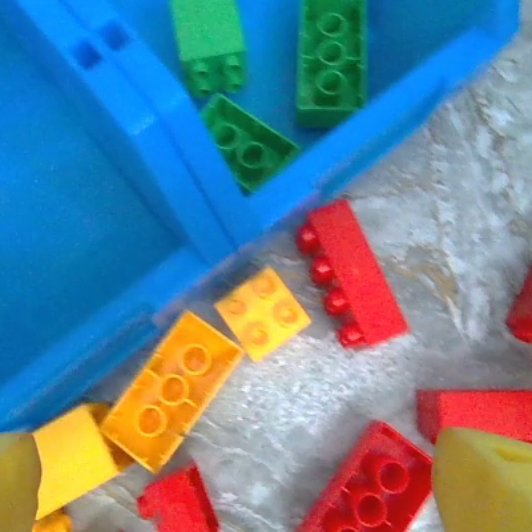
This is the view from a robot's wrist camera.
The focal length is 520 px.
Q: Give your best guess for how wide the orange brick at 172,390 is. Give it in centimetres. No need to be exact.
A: Around 3 centimetres.
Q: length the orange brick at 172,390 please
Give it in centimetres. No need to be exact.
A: Around 6 centimetres.
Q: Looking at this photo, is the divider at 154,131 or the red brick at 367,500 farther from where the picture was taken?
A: The red brick.
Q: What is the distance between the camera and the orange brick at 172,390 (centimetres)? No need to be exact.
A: Around 23 centimetres.
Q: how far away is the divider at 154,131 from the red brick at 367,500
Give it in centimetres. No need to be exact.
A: Around 17 centimetres.
